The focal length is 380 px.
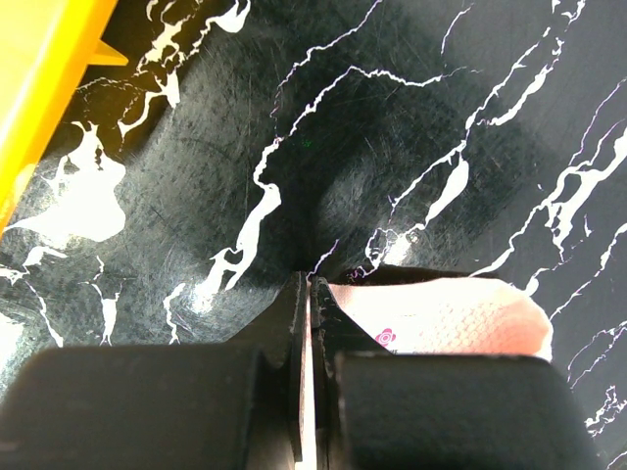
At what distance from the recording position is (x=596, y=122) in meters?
0.149

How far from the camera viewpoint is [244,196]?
136 millimetres

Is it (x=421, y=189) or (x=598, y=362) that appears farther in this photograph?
(x=598, y=362)

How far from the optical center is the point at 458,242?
0.523ft

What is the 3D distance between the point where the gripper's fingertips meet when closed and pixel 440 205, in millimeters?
61

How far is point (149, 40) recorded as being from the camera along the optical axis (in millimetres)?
112

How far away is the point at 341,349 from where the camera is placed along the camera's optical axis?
7.9cm

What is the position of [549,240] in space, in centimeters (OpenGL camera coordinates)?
(10.4, -0.1, -16.8)

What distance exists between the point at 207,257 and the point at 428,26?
110mm

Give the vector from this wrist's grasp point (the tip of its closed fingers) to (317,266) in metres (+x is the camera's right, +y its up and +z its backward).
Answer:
(0.003, 0.008, -0.003)

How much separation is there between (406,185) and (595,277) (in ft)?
0.372

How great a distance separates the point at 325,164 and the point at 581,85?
10.1cm

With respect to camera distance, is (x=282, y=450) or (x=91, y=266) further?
(x=91, y=266)

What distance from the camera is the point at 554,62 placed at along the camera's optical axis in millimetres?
136

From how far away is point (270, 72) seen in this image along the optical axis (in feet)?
0.398

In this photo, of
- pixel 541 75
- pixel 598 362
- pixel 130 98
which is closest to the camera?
pixel 130 98

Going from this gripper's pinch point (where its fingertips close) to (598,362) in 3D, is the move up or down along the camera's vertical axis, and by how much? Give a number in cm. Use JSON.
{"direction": "down", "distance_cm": 4.9}

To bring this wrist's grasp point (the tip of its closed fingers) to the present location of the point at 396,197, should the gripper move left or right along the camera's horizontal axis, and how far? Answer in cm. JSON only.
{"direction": "right", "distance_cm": 3.3}

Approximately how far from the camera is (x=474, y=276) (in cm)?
16.8

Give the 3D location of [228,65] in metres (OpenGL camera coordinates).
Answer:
(-0.027, 0.054, -0.118)

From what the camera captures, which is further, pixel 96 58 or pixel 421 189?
pixel 421 189

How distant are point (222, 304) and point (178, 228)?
35mm

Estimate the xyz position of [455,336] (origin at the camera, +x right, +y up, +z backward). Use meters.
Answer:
(0.062, -0.044, -0.170)

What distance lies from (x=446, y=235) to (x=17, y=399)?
14.9 centimetres

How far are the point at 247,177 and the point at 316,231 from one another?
1.30 inches

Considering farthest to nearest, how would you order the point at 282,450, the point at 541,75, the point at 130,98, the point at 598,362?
the point at 598,362, the point at 541,75, the point at 130,98, the point at 282,450

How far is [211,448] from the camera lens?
0.029 m
